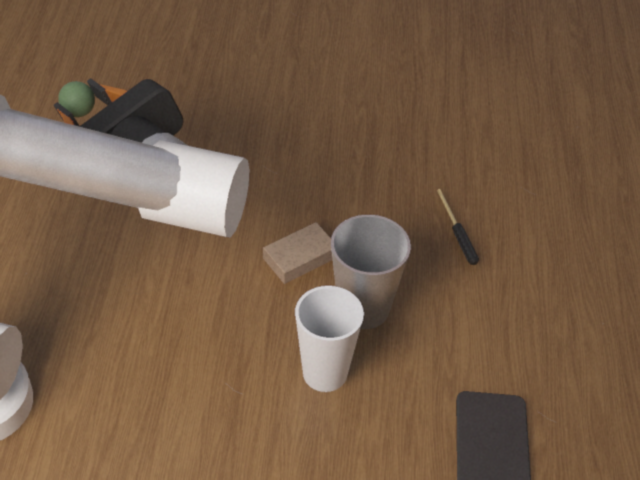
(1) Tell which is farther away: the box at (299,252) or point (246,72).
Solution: Point (246,72) is the more distant one.
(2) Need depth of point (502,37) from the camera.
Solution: 1.502 meters, roughly.
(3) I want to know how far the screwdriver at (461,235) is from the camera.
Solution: Somewhere near 1.219 meters.
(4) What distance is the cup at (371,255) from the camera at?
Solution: Its depth is about 1.136 meters.
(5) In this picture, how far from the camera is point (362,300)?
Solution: Roughly 1.087 meters.
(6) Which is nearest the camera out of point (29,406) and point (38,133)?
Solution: point (38,133)
